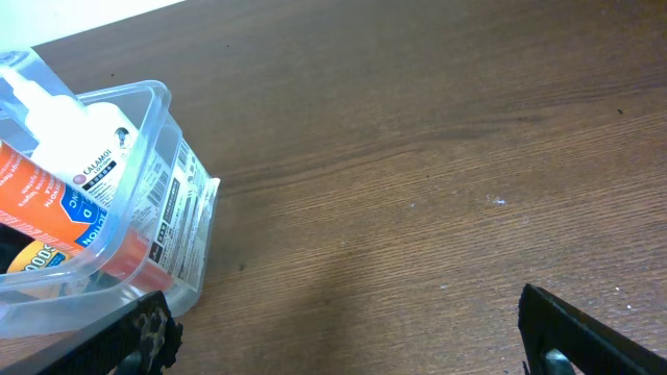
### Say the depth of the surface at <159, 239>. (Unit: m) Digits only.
0.190

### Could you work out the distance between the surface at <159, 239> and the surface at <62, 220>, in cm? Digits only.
4.6

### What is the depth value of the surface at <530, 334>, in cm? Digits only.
8.2

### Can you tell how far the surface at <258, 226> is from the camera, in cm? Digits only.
25.7

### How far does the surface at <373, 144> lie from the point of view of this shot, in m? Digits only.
0.281

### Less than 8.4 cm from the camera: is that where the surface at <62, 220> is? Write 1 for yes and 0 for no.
0

